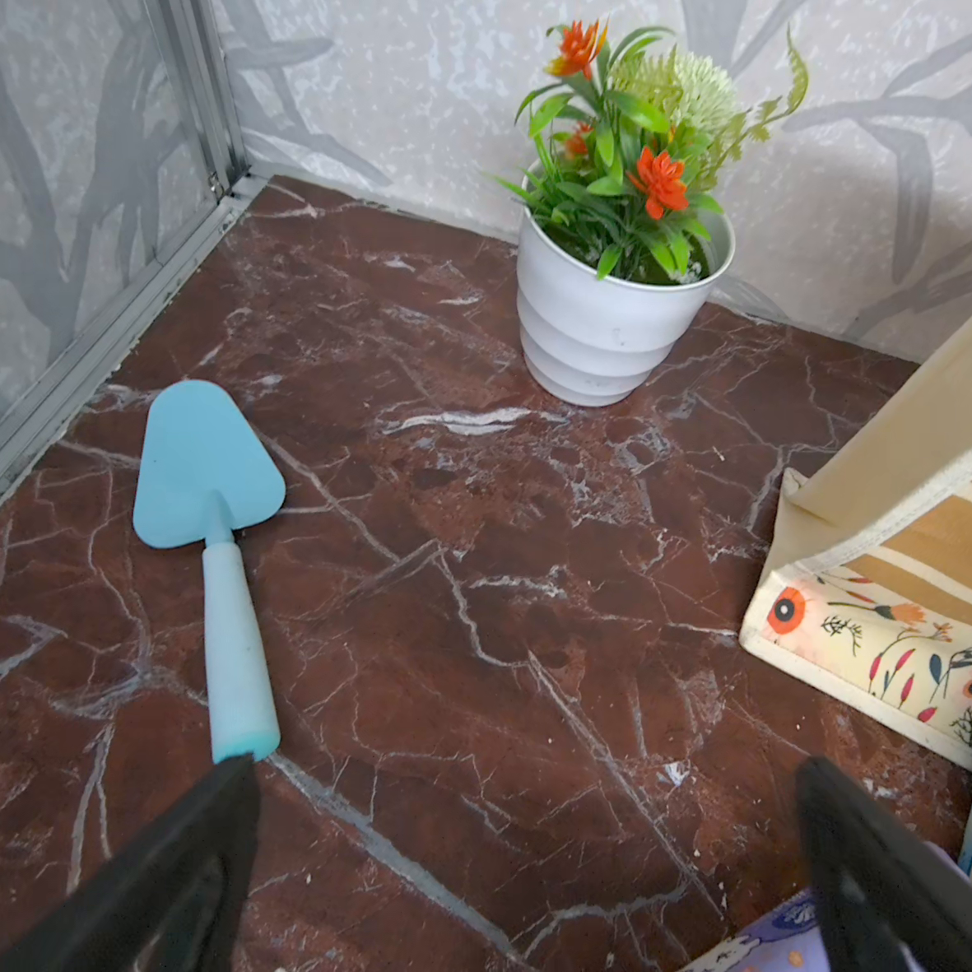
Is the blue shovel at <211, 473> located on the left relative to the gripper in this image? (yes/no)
yes
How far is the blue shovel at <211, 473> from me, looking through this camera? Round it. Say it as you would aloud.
thirty centimetres
